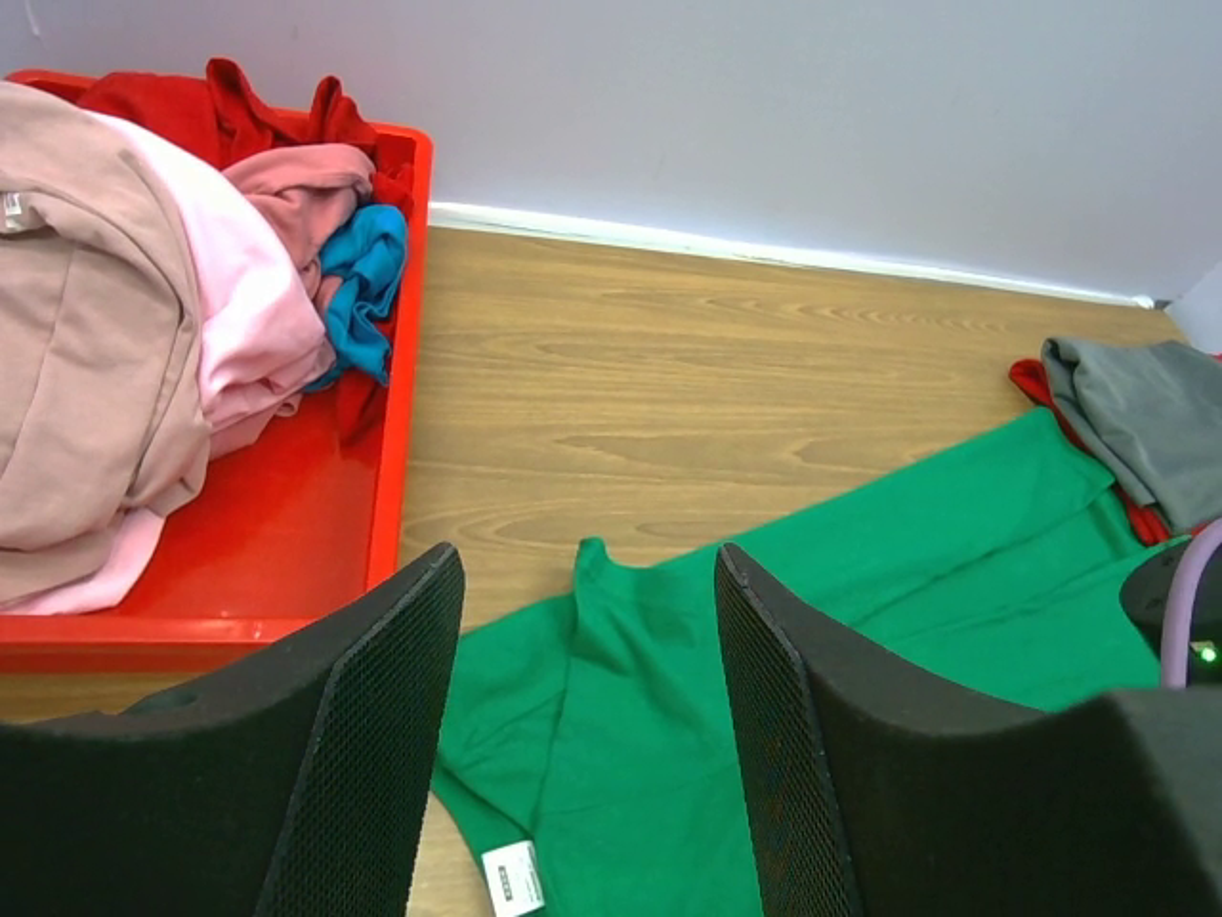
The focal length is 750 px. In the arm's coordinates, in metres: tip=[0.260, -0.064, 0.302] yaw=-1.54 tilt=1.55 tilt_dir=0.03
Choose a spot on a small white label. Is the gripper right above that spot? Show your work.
Small white label: pixel (510, 870)
Going straight down, the gripper lands at: (472, 857)
Error right in the image ≈ 0.019 m
Error up in the image ≈ -0.006 m
Image right, in the arm's axes = (cos(yaw), sin(yaw)) = (cos(-1.54), sin(-1.54)) = (0.031, -1.000)
Image up, in the arm's axes = (-sin(yaw), cos(yaw)) = (1.000, 0.031)
Move = error right × image right + error up × image up = 0.019 × (0.031, -1.000) + (-0.006) × (1.000, 0.031) = (-0.005, -0.019) m
Target = tip + move = (0.260, -0.064) + (-0.005, -0.019) = (0.255, -0.083) m
Length of the move = √((-0.005)² + (-0.019)²) = 0.01965 m
Lined up (within 0.02 m)? 0.01965 < 0.02, so yes
